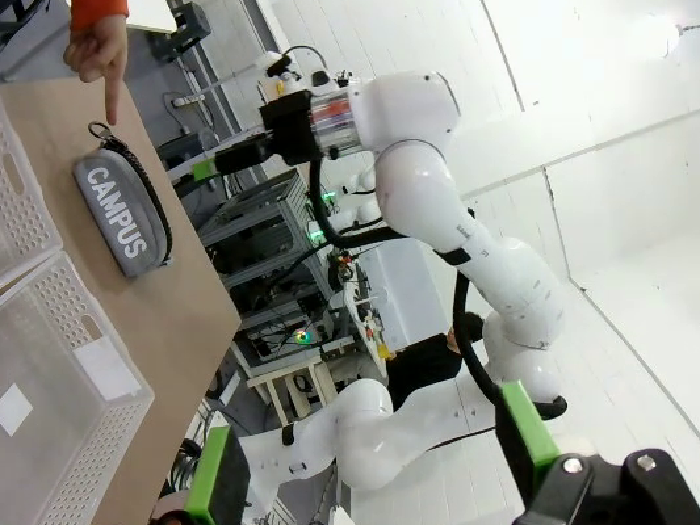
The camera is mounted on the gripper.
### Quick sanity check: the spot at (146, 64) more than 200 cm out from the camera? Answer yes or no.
Yes

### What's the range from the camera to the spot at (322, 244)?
248 cm

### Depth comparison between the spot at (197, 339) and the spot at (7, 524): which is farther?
The spot at (197, 339)

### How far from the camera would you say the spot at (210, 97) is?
364 cm

